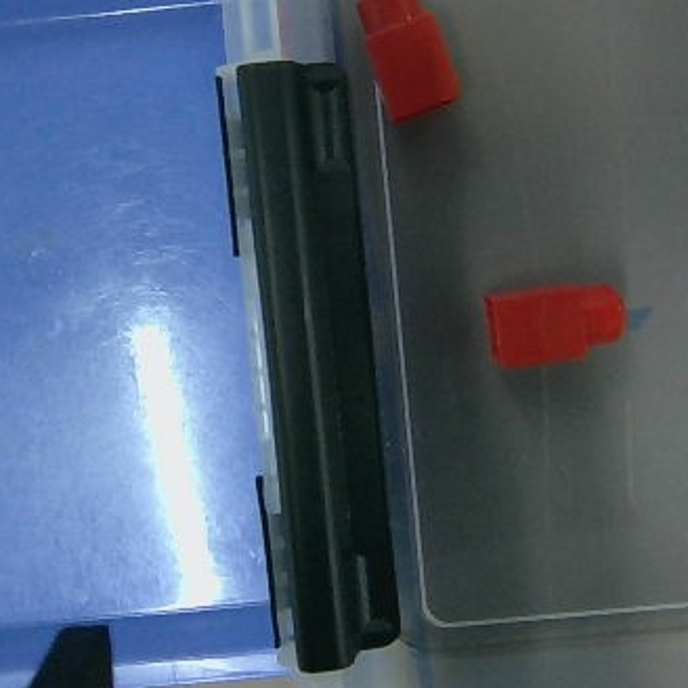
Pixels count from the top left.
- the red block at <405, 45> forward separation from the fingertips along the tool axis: 26.4 centimeters.
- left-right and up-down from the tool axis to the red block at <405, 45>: Right: 1.6 centimeters, up: 13.2 centimeters.
